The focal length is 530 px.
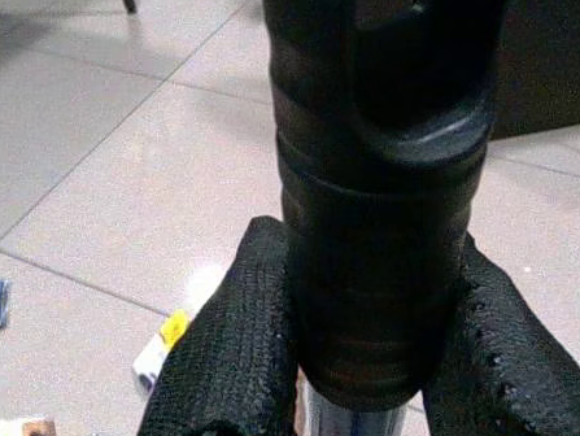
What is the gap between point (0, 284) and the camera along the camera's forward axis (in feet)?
2.838

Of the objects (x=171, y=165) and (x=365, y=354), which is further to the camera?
(x=171, y=165)

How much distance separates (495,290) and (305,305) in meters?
0.027

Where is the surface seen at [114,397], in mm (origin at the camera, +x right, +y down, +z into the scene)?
(-237, 243, 734)

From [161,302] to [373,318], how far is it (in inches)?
31.54

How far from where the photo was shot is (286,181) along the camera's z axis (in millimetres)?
63

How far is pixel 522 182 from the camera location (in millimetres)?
947

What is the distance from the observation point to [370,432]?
0.318 feet

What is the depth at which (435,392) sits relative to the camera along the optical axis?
0.080 m

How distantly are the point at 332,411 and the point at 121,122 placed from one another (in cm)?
113.1

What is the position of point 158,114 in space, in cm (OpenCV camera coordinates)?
(-28.3, -22.5, 114.3)

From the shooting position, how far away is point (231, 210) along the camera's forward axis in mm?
949

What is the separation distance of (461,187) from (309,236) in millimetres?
19

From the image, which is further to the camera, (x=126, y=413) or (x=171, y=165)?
(x=171, y=165)

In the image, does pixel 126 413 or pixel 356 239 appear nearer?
pixel 356 239

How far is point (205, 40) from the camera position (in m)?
1.332

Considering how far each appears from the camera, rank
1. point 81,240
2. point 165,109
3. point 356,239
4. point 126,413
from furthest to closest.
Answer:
point 165,109 → point 81,240 → point 126,413 → point 356,239

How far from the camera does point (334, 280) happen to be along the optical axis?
0.066 metres

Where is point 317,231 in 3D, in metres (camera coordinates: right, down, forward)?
(0.003, 0.002, 0.063)

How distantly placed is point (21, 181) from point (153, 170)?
255mm

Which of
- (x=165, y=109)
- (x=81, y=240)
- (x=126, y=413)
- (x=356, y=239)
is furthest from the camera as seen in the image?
(x=165, y=109)

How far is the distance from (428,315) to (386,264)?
1.3 centimetres

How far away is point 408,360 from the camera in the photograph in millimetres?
76
